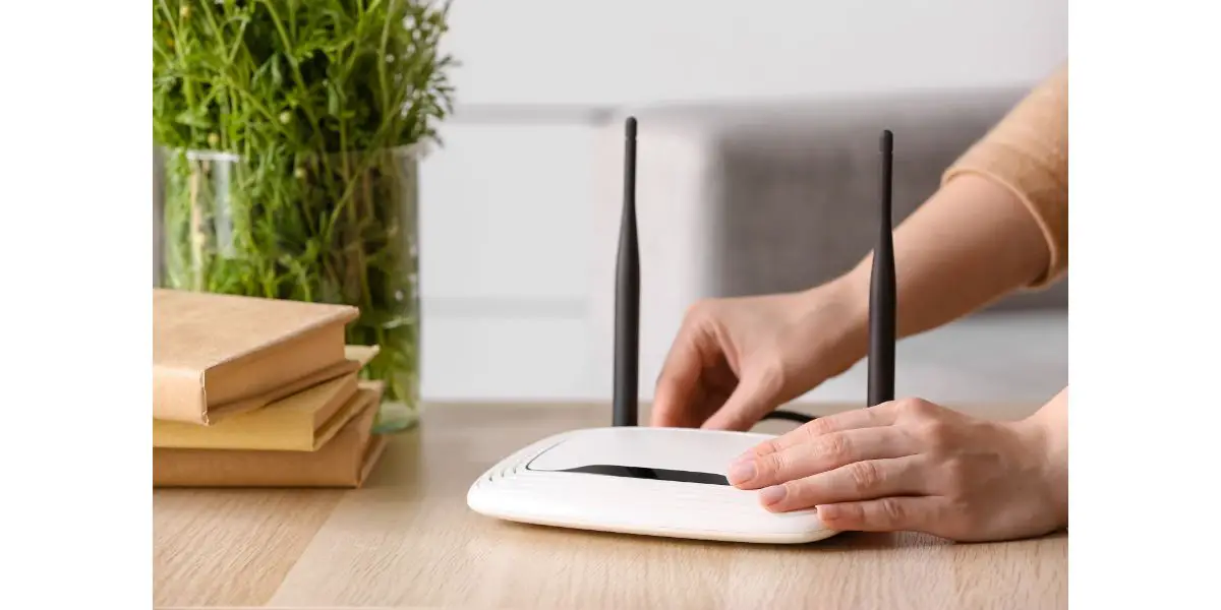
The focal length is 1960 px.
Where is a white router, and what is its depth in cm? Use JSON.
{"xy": [657, 455], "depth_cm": 91.4}
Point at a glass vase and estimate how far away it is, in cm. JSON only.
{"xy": [305, 245], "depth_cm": 100.4}
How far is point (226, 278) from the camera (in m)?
1.01
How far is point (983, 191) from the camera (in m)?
1.14
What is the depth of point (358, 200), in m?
1.01
